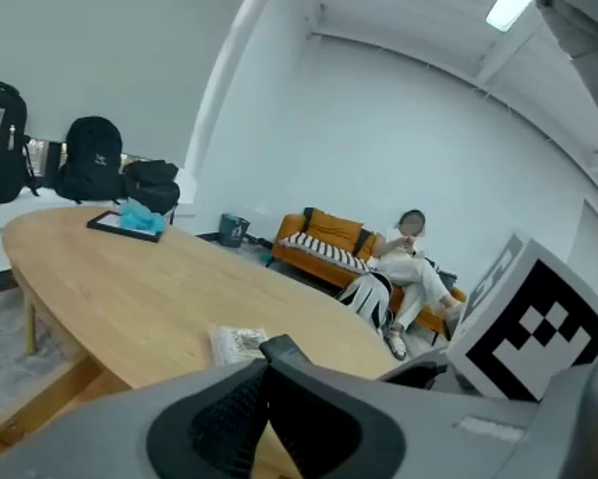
### How far would I have to move to get from pixel (230, 223) to pixel (239, 224) in a straight line? Use m.
Roughly 0.09 meters.

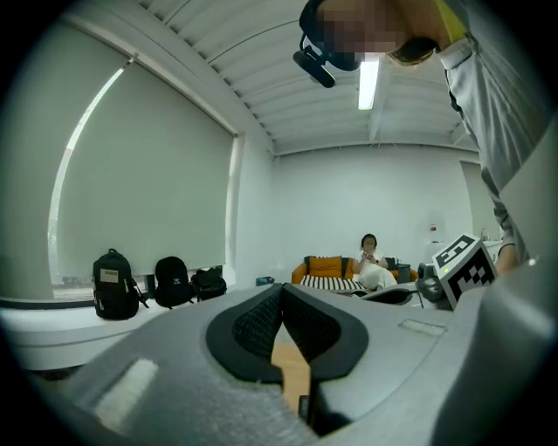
### How far would I have to move to get from pixel (242, 238) to pixel (392, 281) in a straight line? Use m.
Roughly 1.93 meters.

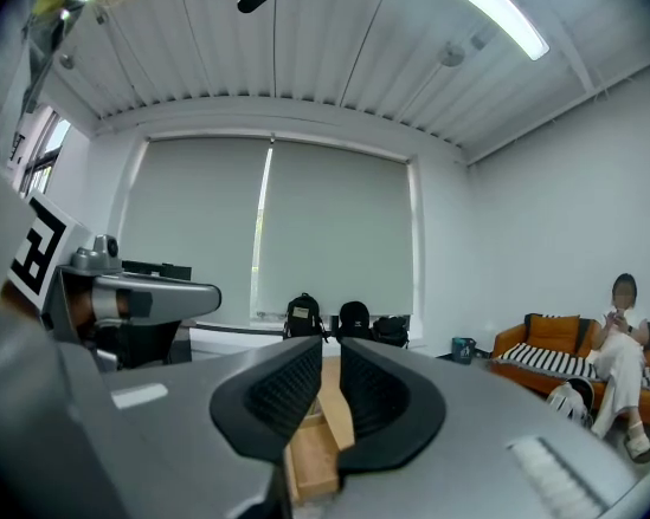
### How far would I have to move to get from pixel (217, 341) to pixel (229, 183) in a straight line? Use m.
Roughly 1.62 meters.

